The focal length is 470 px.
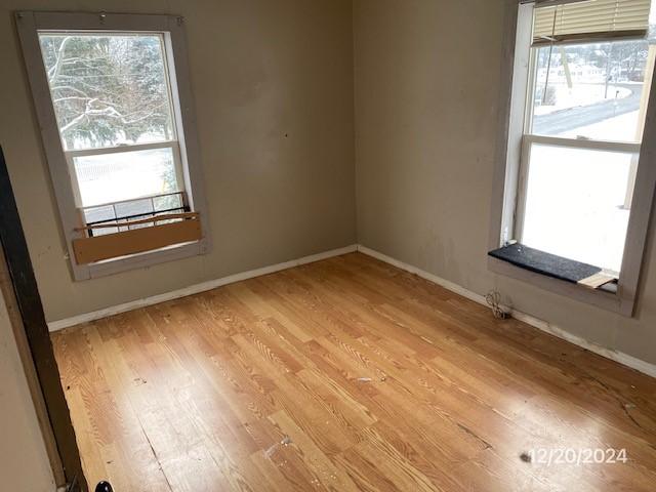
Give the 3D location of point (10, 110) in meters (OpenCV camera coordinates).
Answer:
(-1.86, -0.80, 2.77)

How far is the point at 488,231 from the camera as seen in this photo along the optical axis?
3172 millimetres

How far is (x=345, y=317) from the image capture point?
10.6 feet

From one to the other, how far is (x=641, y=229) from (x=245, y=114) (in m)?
2.67

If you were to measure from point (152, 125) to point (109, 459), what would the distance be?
2.18 m

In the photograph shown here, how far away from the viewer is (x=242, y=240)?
383cm

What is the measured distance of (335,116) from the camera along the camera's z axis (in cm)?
402

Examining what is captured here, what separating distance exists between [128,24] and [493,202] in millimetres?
2591

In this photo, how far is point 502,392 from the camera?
94.0 inches

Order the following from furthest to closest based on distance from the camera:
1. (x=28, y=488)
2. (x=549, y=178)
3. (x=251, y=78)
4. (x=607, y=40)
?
(x=251, y=78) > (x=549, y=178) > (x=607, y=40) > (x=28, y=488)

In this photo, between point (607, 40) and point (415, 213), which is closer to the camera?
point (607, 40)

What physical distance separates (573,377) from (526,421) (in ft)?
1.63

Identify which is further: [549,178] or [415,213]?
[415,213]

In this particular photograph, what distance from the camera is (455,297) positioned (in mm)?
3434

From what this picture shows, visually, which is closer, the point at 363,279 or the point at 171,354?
the point at 171,354

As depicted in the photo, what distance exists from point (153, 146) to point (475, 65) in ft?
7.33

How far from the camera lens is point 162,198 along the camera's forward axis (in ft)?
11.3

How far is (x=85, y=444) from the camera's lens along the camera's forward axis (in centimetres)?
214

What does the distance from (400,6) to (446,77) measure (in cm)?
68

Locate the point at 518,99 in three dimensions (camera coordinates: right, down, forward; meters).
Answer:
(1.14, -0.88, 2.84)

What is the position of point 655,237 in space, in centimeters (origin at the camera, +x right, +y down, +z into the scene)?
(161, -4, 232)

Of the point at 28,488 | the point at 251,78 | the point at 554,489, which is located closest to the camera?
the point at 28,488

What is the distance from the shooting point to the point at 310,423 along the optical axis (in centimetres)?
222
